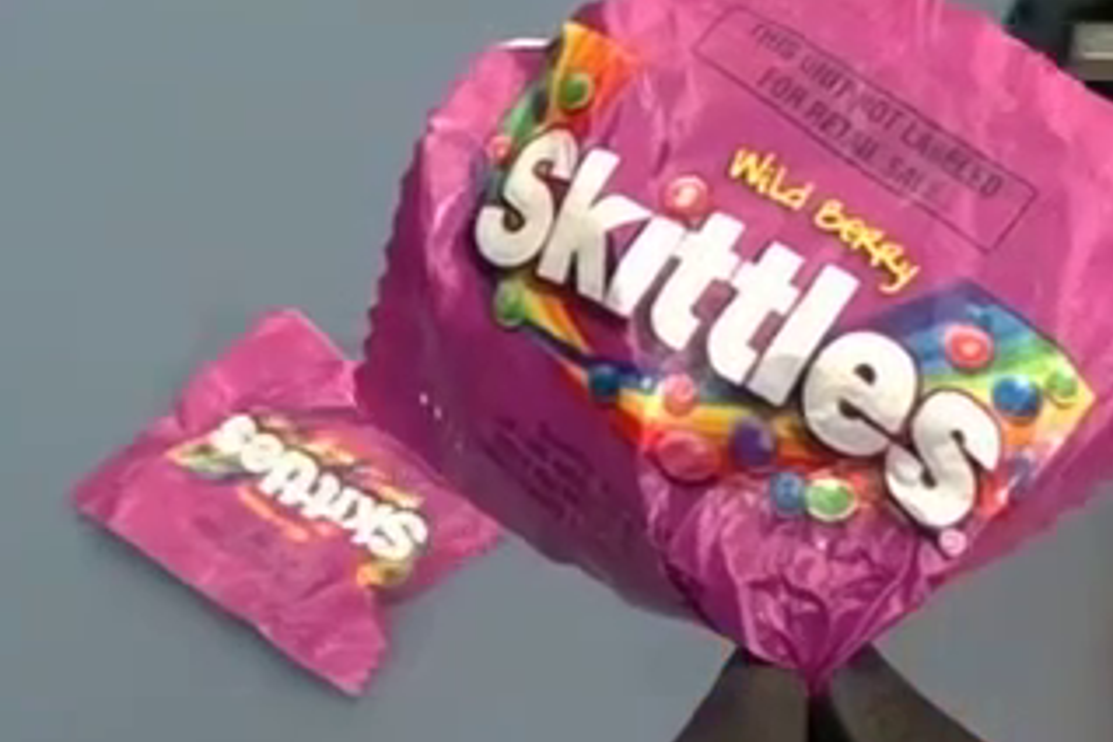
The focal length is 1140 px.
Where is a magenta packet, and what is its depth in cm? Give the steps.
Location: (267, 498)
Edge pixels: (179, 402), (382, 604)
Size in pixels = √((382 - 179)² + (604 - 402)²) = 286 px
Real size ≈ 7.2 cm
Depth = focal length · real size / size in pixels = 1140 · 7.2 / 286 = 28.7 cm
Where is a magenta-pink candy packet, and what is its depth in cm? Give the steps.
Location: (820, 288)
Edge pixels: (456, 85), (1086, 491)
Size in pixels = √((1086 - 456)² + (491 - 85)²) = 749 px
Real size ≈ 7.2 cm
Depth = focal length · real size / size in pixels = 1140 · 7.2 / 749 = 11.0 cm
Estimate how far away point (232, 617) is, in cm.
26.3
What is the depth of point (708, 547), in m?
0.101
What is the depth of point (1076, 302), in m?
0.100
